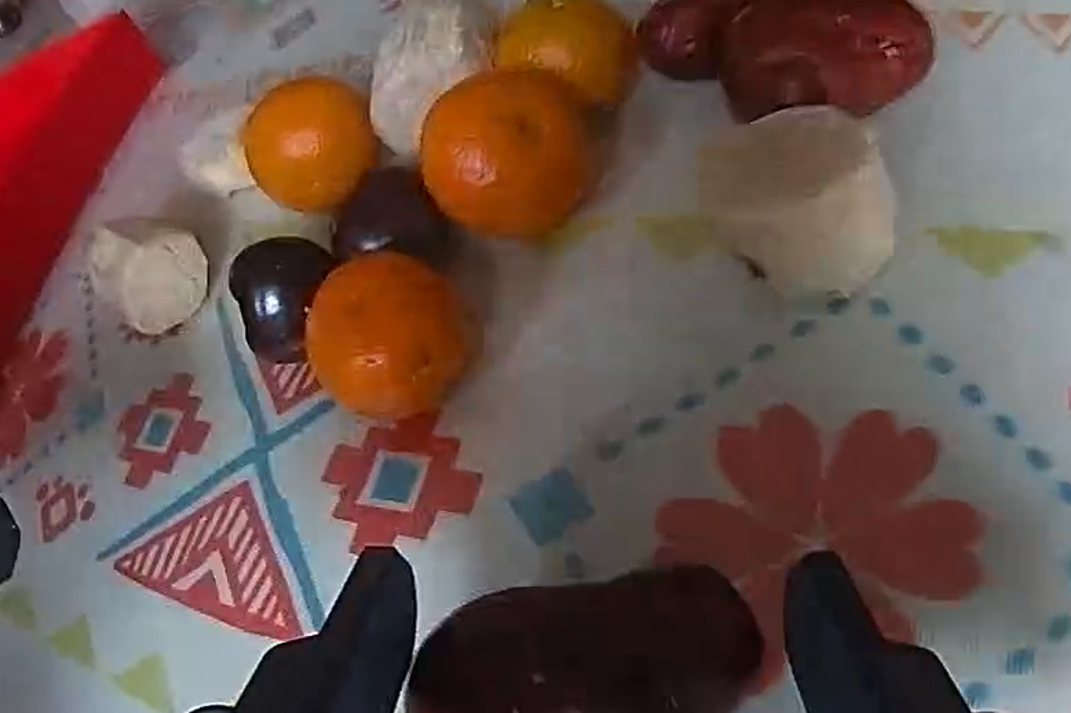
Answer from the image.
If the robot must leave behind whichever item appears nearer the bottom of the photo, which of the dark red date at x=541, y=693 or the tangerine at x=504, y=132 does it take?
The tangerine.
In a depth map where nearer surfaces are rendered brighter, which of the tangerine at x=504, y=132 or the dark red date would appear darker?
The tangerine.
